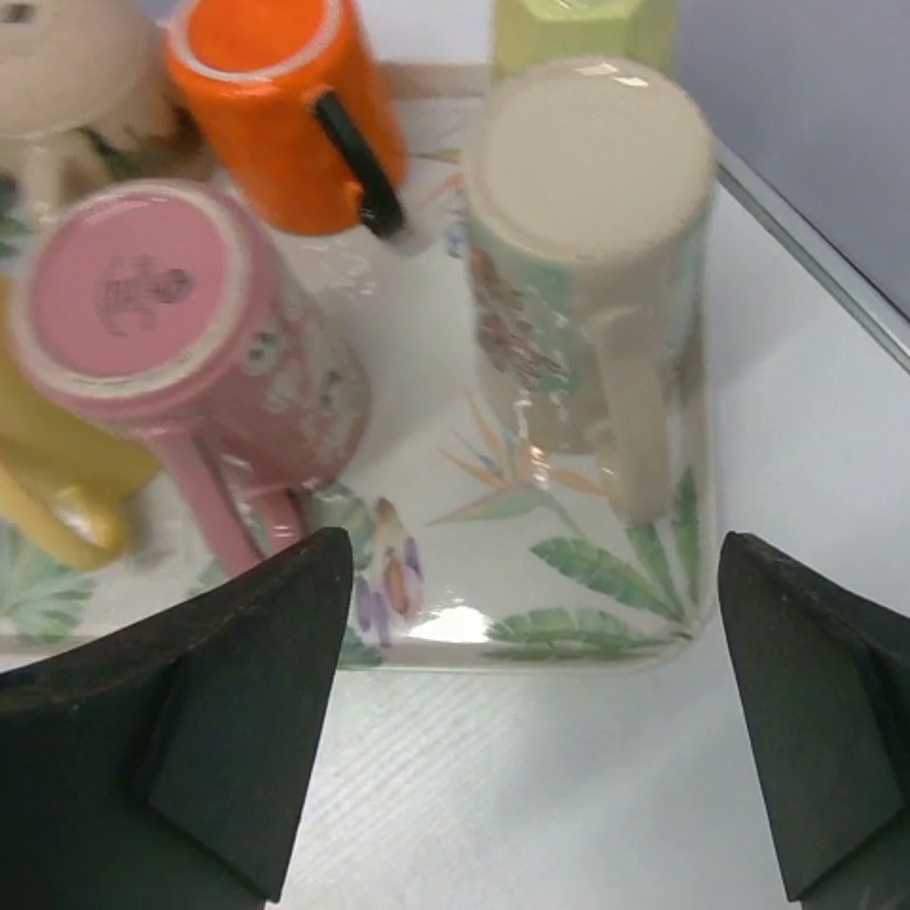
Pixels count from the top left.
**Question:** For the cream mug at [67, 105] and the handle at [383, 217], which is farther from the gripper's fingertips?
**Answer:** cream mug

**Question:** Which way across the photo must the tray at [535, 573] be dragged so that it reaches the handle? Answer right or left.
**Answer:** left

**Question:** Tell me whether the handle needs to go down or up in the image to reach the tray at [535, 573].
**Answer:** down

